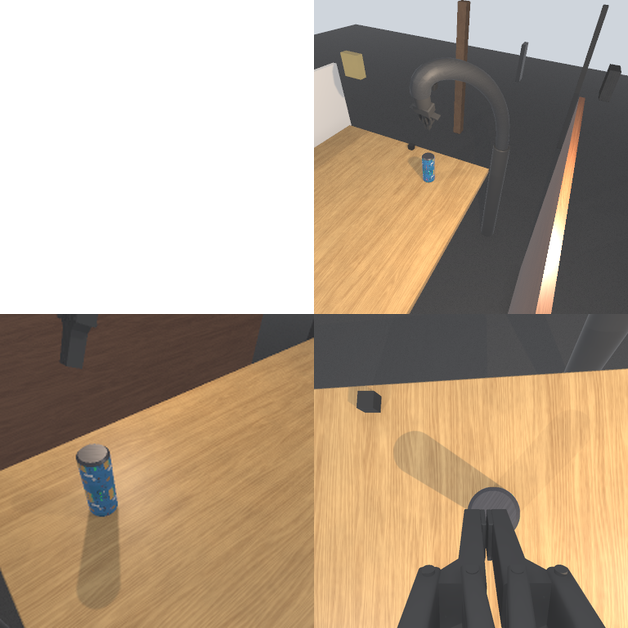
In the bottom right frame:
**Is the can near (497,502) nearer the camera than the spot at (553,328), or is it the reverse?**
Depth-wise, of the can near (497,502) and the spot at (553,328), the nearer is the can near (497,502).

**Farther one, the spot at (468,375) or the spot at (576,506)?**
Of the spot at (468,375) and the spot at (576,506), the camera is farther from the spot at (468,375).

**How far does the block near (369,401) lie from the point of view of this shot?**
In this image, the depth of the block near (369,401) is roughly 0.437 m.

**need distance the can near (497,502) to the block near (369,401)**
A straight line from the can near (497,502) to the block near (369,401) would be 0.264 m long.

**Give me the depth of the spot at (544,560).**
From where the picture was taken, the spot at (544,560) is about 0.411 m away.

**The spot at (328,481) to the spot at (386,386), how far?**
Measured point to point, the spot at (328,481) and the spot at (386,386) are 0.175 m apart.

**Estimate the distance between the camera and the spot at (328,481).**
The z-distance from the camera to the spot at (328,481) is 0.464 m.

